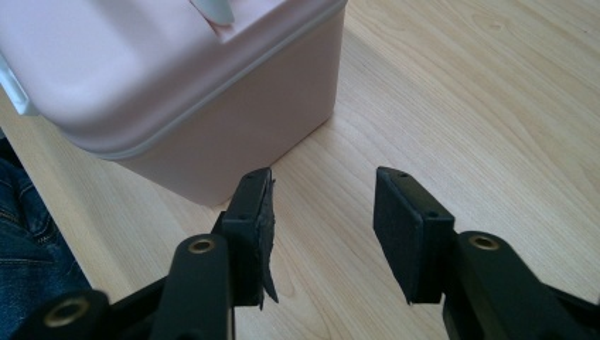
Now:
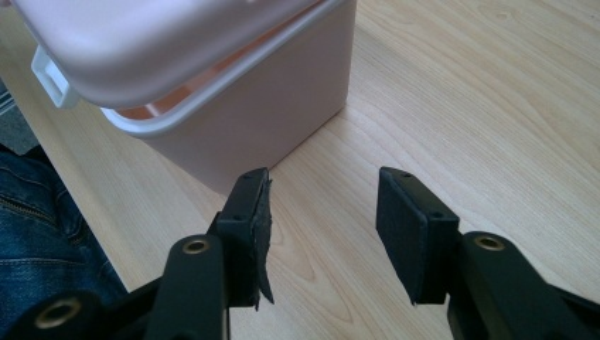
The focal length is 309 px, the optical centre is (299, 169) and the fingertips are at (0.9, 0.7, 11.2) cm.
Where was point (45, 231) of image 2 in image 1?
[6, 230]
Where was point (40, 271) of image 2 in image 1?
[1, 271]
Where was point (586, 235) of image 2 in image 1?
[566, 258]
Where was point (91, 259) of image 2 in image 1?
[61, 257]
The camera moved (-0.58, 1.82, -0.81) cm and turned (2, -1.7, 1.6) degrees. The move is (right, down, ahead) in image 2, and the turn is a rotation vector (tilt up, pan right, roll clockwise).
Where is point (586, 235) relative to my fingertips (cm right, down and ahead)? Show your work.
Same point in image 1: (566, 258)
Lens distortion: small
Corrected for the turn = (566, 258) rotated by (-2, 1.7, -1.6) degrees = (588, 264)
Disparity in y = 264 − 235 = 29 px
Pixels from centre = 264 − 169 = 95 px
Depth = (focal length × move down − pixels from centre × move ahead) ÷ disparity = (309 × 1.82 − 95 × (-0.81)) ÷ 29 = (562.38 − (-76.95)) ÷ 29 = 639.33 ÷ 29 = 22.0 cm
Right of the camera ≈ 20.6 cm
Down from the camera ≈ 4.8 cm
From the fingertips = (right, down, depth) − fingertips = (20.6, 4.8, 22.0) − (0.9, 0.7, 11.2) = (19.7, 4.1, 10.8) cm
Between the fingers? no
